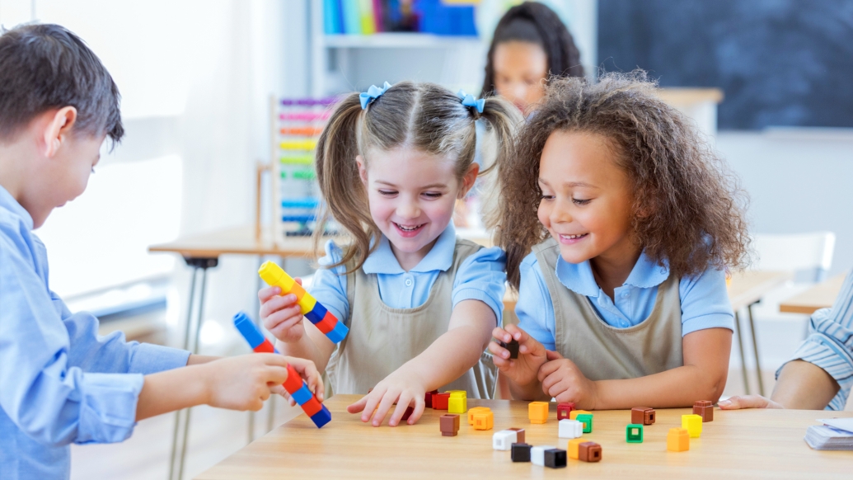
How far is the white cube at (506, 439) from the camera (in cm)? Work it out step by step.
Edge pixels: (492, 440), (516, 440)
Physical size ≈ 2.4 cm
Size in the image = 516 - 492 = 24 px
Focal length ≈ 1810 px
Distance from the camera = focal length · physical size / size in the image = 1810 · 2.4 / 24 = 181.0 cm
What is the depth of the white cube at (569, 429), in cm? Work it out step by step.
Edge pixels: (558, 428), (583, 428)
Physical size ≈ 2.5 cm
Size in the image = 583 - 558 = 25 px
Distance from the camera = focal length · physical size / size in the image = 1810 · 2.5 / 25 = 181.0 cm
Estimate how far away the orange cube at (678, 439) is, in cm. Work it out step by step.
Edge pixels: (677, 427), (677, 451)
Physical size ≈ 2.4 cm
Size in the image = 451 - 427 = 24 px
Distance from the camera = focal length · physical size / size in the image = 1810 · 2.4 / 24 = 181.0 cm
